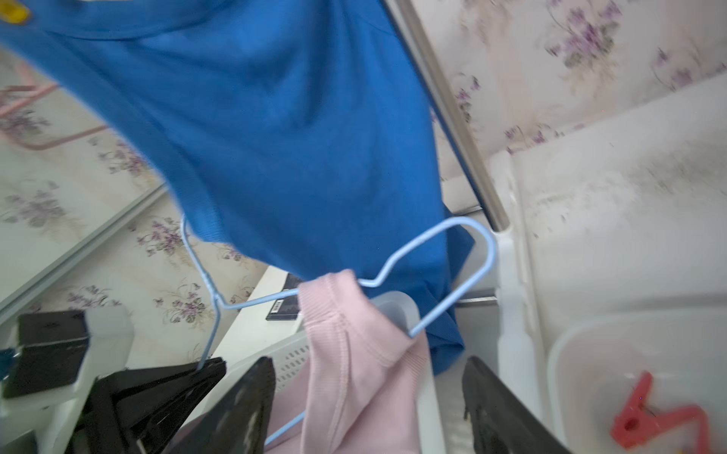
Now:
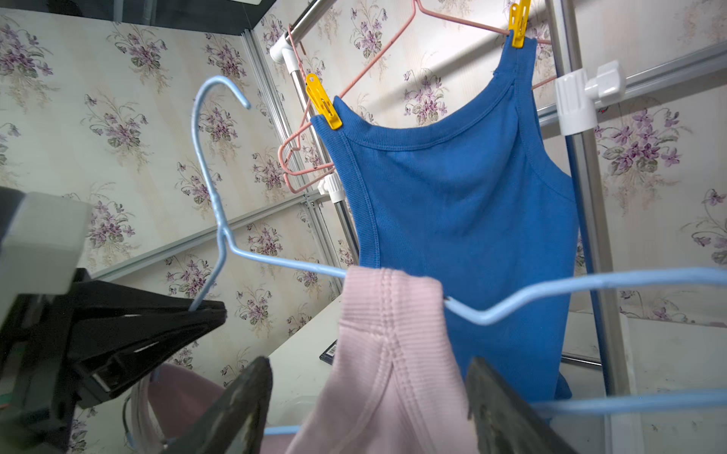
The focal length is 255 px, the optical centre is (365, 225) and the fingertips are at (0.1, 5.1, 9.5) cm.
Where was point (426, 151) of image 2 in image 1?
[203, 25]
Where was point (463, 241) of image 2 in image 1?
[309, 131]
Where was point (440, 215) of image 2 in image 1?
[266, 108]
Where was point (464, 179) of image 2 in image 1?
[269, 50]
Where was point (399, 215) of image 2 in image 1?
[202, 123]
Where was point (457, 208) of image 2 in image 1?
[282, 92]
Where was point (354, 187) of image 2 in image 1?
[109, 102]
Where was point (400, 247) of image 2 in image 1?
[222, 160]
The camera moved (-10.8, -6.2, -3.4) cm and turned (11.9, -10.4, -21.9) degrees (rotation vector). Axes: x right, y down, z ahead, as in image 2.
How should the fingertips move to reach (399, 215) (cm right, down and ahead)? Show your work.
Match in image 1: (202, 123)
Lens distortion: small
Corrected for the turn = (202, 123) rotated by (-11.9, 10.4, 21.9) degrees = (301, 148)
Parallax in x = 301 − 399 = -98 px
Pixels from centre = 301 − 365 = -64 px
Depth = (focal length × move right − pixels from centre × move ahead) ÷ parallax = (255 × (-10.8) − (-64) × (-3.4)) ÷ (-98) = (-2754 − 217.6) ÷ (-98) = -2971.6 ÷ (-98) = 30.3 cm
Right of the camera = (x − centre x) × depth ÷ focal length = (399 − 365) × 30.3 ÷ 255 = 4.0 cm
Down from the camera = (y − centre y) × depth ÷ focal length = (215 − 225) × 30.3 ÷ 255 = -1.2 cm
From the fingertips = (right, down, depth) − fingertips = (4.0, -1.2, 30.3) − (0.1, 5.1, 9.5) = (3.9, -6.3, 20.8) cm
If I closed now, would that point be between the fingertips? no
